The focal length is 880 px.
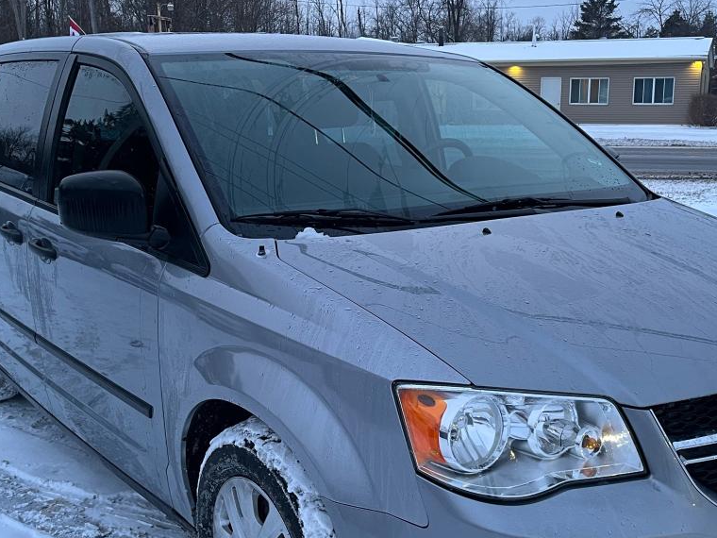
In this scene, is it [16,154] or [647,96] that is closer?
[16,154]

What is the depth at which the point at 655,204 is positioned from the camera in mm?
3257

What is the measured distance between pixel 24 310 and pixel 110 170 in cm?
120

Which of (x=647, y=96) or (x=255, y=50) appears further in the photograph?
(x=647, y=96)

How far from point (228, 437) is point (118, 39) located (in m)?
1.82

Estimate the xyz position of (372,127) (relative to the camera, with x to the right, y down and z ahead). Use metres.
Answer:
(0.05, -0.51, 3.20)

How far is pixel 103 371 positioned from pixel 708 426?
2099 mm

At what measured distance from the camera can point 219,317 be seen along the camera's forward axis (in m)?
2.43

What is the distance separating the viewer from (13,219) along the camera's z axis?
381 centimetres

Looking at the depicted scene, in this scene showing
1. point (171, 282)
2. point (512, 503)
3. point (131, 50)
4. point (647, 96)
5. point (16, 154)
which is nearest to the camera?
point (512, 503)

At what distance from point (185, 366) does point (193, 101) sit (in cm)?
92

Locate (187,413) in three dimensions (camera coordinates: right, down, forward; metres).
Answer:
(-0.51, 0.43, 2.61)

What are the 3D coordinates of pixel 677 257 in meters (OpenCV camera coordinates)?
(0.96, -0.04, 2.60)

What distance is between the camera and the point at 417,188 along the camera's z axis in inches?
117

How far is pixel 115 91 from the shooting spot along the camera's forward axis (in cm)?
320

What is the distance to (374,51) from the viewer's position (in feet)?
12.4

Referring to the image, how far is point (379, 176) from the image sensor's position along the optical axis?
2982 millimetres

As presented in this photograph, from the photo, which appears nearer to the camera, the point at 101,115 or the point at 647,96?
the point at 101,115

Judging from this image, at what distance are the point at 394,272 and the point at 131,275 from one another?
994 millimetres

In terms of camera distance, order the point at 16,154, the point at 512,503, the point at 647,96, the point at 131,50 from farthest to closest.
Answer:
the point at 647,96
the point at 16,154
the point at 131,50
the point at 512,503

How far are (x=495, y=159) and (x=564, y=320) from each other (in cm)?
133

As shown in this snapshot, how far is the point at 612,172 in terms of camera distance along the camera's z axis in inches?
139

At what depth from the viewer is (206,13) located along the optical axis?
4107 centimetres
